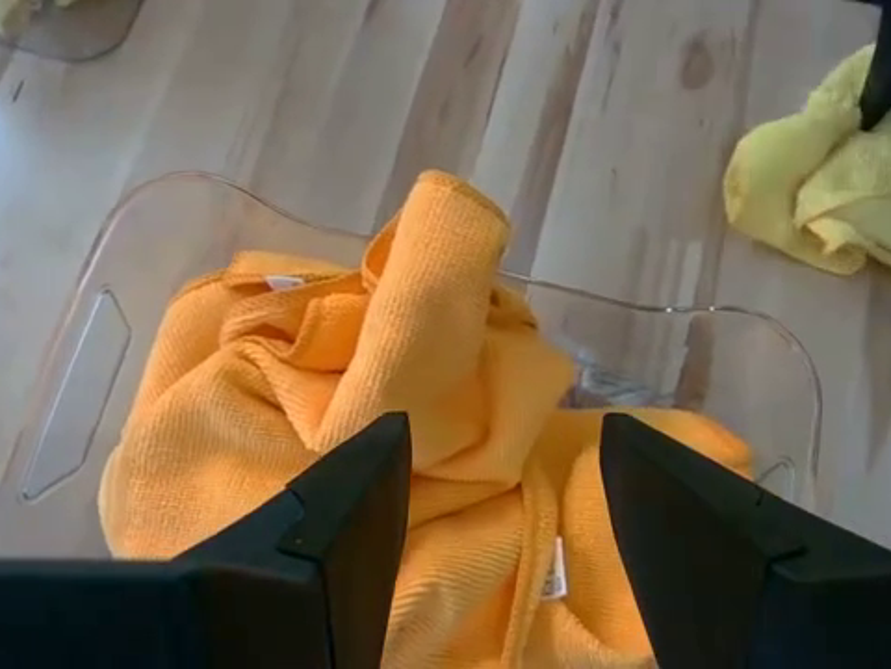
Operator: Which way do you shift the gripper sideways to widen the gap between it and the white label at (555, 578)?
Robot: left
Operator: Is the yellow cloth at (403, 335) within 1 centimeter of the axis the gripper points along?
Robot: No.
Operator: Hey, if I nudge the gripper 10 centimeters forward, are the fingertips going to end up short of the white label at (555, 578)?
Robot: No.
